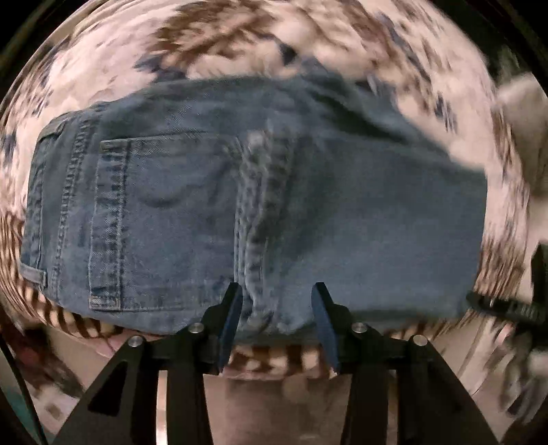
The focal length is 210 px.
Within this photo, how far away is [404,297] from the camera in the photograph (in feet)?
0.57

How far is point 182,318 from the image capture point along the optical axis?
138 mm

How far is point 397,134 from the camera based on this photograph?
168 mm

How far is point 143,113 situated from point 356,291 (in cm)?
24.2

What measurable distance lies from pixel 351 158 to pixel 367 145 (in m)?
0.02

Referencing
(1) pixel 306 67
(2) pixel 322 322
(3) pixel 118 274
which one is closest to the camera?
(2) pixel 322 322

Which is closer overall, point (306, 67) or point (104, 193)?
point (104, 193)

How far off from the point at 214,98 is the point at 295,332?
20.1cm

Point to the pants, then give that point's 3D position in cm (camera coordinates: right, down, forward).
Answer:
[192,205], at (-6.3, -1.9, 14.7)

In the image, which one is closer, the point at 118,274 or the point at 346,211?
the point at 118,274

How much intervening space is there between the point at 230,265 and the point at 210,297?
2.9cm

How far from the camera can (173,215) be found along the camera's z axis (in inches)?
5.66

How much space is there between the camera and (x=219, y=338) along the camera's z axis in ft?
0.23

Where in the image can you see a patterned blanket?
[240, 41]

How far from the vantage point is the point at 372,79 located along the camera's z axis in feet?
0.56

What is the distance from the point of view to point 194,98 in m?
0.14

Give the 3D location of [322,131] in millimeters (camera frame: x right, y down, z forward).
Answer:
(39, -84, 157)

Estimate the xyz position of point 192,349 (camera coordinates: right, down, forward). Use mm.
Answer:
(-29, 41, 61)

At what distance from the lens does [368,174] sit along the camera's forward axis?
0.568 feet
